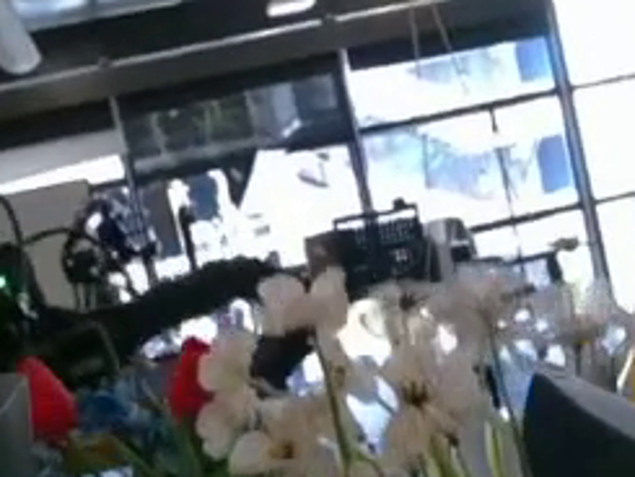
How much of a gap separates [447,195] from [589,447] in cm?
511.1

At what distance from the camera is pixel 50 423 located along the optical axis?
49.1 cm

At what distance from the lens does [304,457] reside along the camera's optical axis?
0.897 feet

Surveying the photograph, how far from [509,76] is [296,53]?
1286 mm

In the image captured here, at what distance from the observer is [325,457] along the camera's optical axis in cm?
27.0

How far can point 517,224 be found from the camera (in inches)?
204.40

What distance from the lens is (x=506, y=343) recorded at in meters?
0.267

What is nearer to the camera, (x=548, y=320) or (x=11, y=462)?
(x=11, y=462)

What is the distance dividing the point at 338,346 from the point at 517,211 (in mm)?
5066

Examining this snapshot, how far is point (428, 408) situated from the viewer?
0.864 feet

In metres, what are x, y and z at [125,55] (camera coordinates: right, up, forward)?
(-1.141, 1.077, 4.906)

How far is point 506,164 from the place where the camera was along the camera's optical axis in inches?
204.99

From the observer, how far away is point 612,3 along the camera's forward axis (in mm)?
5348

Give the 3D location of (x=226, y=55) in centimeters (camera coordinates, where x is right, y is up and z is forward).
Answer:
(-55.5, 108.6, 502.9)

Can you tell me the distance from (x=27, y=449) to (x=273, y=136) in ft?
16.287

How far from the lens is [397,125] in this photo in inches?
201.80

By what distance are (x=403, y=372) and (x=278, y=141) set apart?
4794 mm

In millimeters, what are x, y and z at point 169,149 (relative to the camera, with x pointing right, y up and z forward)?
(-880, 525, 4911)
